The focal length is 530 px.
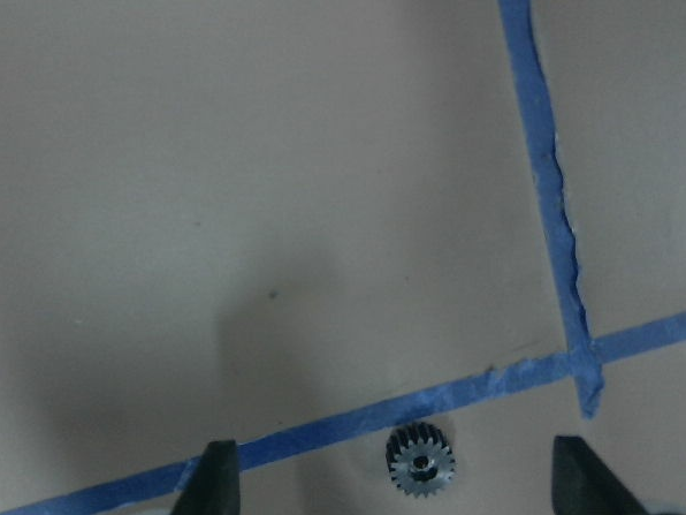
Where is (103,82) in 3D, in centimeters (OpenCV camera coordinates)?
(-7.0, -5.1, 15.8)

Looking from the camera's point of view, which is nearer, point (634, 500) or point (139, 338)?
point (634, 500)

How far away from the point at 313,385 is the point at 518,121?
0.107 m

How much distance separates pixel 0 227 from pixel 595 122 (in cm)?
18.6

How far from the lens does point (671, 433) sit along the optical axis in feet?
0.608

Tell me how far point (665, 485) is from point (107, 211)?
0.698 ft

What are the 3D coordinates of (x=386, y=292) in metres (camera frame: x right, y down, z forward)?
(0.014, 0.011, 0.172)

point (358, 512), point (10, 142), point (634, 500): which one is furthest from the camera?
point (358, 512)

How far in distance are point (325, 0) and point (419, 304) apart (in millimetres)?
97

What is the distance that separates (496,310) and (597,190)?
50mm

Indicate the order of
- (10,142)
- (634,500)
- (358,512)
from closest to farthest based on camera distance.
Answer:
(634,500)
(10,142)
(358,512)

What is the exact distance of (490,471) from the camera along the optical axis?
185 millimetres

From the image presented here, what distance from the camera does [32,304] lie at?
0.553 ft

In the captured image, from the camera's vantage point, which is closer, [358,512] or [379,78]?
[379,78]

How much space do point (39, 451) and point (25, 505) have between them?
21mm

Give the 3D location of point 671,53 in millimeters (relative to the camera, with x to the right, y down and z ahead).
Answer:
(101, -63, 162)

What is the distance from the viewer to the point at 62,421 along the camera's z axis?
17.6cm

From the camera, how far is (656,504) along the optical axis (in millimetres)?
190

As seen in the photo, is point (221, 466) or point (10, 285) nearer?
point (221, 466)

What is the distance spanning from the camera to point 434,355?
17.7cm

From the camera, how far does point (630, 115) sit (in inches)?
6.51

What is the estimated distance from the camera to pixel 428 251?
0.559ft

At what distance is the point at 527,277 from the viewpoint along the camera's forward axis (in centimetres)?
17.3
